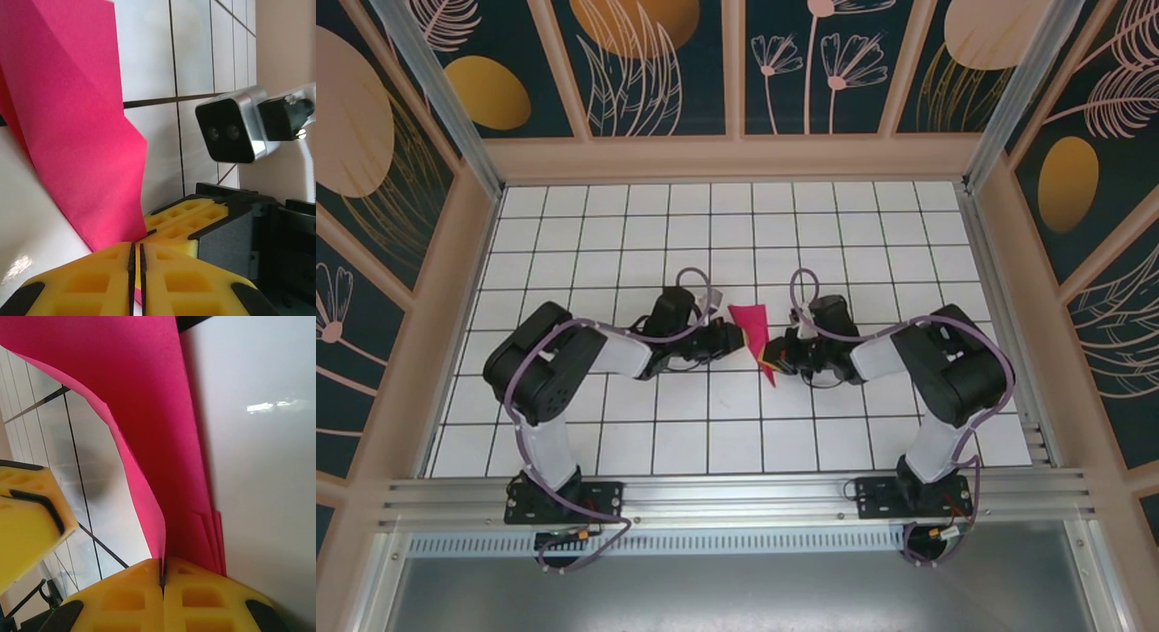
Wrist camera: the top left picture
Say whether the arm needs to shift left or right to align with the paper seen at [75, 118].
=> left
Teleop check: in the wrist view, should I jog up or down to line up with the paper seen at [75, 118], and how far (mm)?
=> 41 up
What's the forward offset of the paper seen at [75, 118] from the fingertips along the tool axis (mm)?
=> 32
